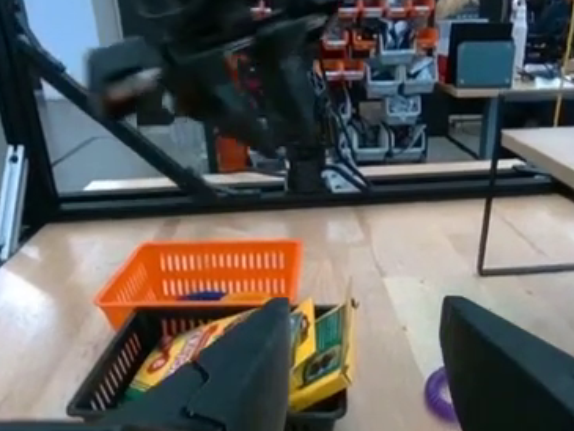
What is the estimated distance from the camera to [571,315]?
16.94 inches

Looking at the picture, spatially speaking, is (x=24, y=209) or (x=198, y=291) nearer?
(x=198, y=291)

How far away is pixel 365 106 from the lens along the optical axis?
228.7 centimetres

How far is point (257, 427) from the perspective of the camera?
0.237 ft

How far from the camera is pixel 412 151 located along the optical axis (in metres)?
2.33

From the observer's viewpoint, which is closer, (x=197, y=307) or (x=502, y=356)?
(x=502, y=356)

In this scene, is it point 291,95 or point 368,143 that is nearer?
point 291,95

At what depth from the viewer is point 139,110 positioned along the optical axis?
1.069ft

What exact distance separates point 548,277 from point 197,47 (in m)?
0.40

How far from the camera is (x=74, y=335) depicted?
44.9 centimetres

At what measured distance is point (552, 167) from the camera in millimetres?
359

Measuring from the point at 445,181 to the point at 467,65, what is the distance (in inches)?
62.93

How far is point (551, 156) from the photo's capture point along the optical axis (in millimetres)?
364

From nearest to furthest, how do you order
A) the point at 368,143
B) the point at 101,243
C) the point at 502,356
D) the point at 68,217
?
the point at 502,356 < the point at 101,243 < the point at 68,217 < the point at 368,143

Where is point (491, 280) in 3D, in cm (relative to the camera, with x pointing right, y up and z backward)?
(20.5, -6.5, -49.5)

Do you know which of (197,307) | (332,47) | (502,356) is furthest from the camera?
(332,47)

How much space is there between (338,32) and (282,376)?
2.25 m

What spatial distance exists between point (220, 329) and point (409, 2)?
2.12 metres

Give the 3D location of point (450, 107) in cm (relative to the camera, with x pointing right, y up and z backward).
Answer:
(74.1, 48.6, -227.3)

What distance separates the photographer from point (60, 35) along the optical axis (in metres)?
4.33

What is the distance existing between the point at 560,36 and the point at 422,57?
0.98 meters

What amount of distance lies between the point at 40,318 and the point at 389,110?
1988mm

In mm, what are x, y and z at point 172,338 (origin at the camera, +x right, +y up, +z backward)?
(-82, -88, -366)
